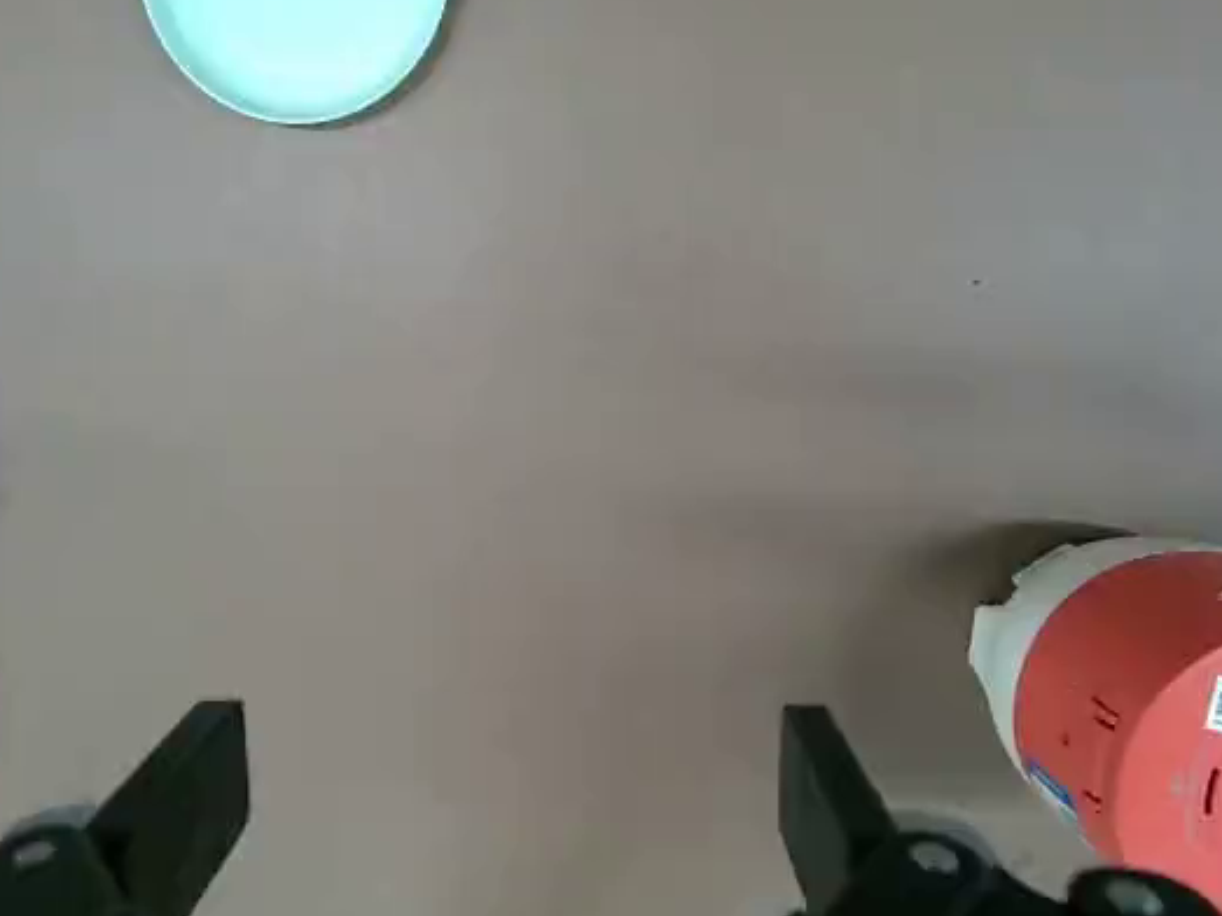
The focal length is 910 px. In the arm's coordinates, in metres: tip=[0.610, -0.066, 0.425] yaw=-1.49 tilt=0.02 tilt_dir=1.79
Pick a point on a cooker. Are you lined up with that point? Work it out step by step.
Cooker: pixel (1150, 704)
Where the gripper would land: (577, 416)
Offset right in the image ≈ 0.267 m
Offset up in the image ≈ -0.112 m
Image right, in the arm's axes = (cos(yaw), sin(yaw)) = (cos(-1.49), sin(-1.49)) = (0.081, -0.997)
Image up, in the arm's axes = (-sin(yaw), cos(yaw)) = (0.997, 0.081)
Move = offset right × image right + offset up × image up = 0.267 × (0.081, -0.997) + (-0.112) × (0.997, 0.081) = (-0.090, -0.275) m
Goal = tip + move = (0.610, -0.066) + (-0.090, -0.275) = (0.520, -0.341) m
Distance to move = √((-0.090)² + (-0.275)²) = 0.289 m
Lined up (within 0.02 m)? 0.289 ≥ 0.02, so no
